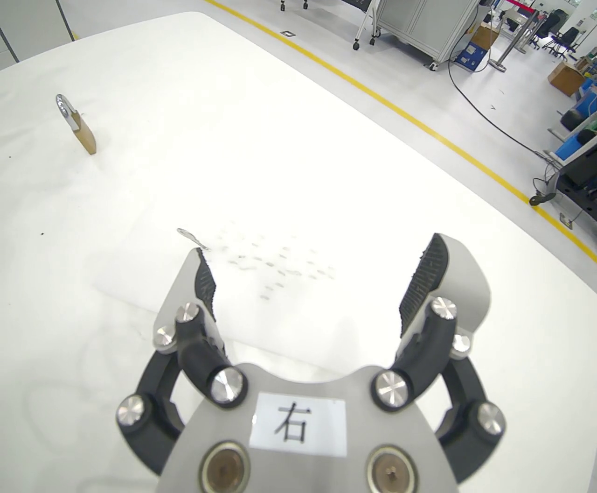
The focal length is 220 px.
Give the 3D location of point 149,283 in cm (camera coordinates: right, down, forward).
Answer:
(-14.7, 4.6, 20.4)

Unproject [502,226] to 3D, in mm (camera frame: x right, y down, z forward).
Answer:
(301, -12, 327)

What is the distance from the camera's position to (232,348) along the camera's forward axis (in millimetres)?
192

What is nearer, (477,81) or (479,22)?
(479,22)

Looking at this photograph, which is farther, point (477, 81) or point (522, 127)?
point (477, 81)

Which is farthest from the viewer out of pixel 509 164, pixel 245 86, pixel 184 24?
pixel 509 164

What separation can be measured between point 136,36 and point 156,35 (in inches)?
1.44

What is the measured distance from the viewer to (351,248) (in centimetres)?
25.9

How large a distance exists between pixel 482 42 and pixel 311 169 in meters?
4.45

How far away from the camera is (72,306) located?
18.3cm

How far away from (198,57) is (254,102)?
16.1cm

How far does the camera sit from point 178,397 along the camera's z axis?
0.557ft

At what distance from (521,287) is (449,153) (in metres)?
1.96

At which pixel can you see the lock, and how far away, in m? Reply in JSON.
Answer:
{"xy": [81, 130], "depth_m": 0.231}

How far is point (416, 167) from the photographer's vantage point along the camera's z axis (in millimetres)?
347

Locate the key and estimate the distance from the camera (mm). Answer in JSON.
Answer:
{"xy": [190, 236], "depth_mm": 228}

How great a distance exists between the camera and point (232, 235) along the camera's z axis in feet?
0.79

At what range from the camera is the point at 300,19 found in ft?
8.49

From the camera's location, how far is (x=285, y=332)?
20.6 cm
